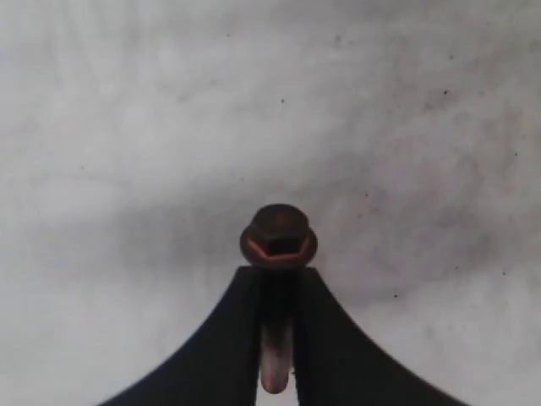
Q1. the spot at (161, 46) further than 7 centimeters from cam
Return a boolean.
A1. True

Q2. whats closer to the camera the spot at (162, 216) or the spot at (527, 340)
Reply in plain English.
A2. Closer: the spot at (162, 216)

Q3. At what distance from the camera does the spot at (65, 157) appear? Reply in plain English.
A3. It's roughly 13.3 centimeters from the lens.

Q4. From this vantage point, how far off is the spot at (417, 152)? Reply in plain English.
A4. Roughly 13.9 centimeters from the viewpoint.

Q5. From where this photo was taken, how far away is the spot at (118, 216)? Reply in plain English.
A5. Around 13.9 centimeters.

